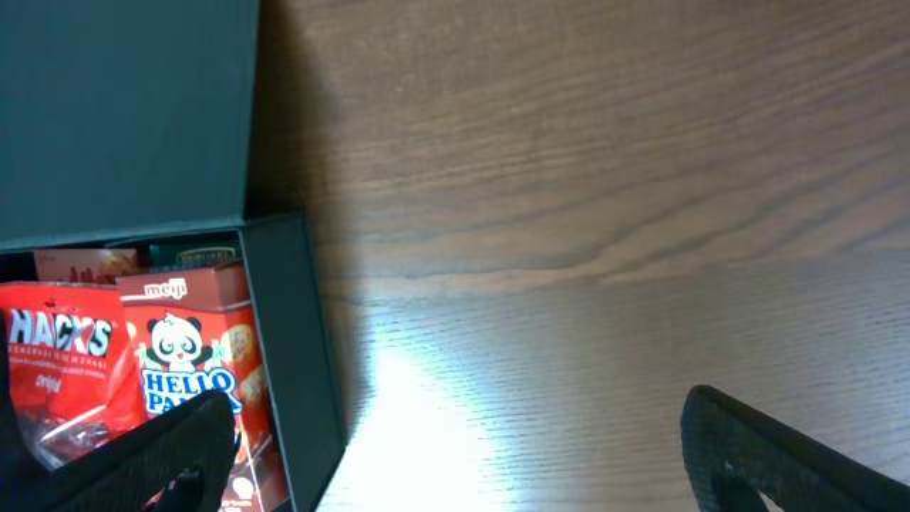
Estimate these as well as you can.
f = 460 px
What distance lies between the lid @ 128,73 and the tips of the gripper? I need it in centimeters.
28.6
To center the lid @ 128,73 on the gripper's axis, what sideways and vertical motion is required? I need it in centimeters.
18.7 to the left, 5.7 up
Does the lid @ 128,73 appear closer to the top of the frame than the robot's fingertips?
yes
